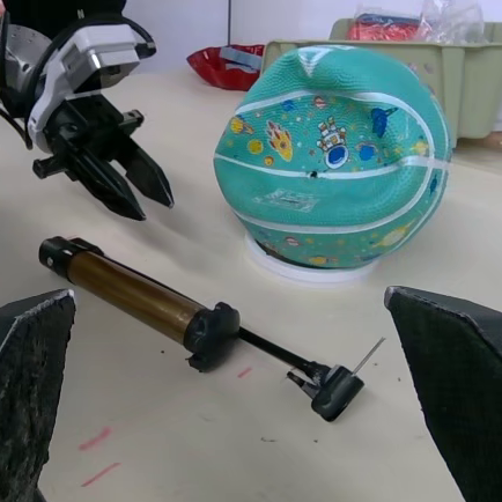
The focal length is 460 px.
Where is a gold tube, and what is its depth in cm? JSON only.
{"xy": [162, 309], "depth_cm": 30.1}
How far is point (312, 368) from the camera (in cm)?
27.0
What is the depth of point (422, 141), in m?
0.276
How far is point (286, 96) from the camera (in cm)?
33.6
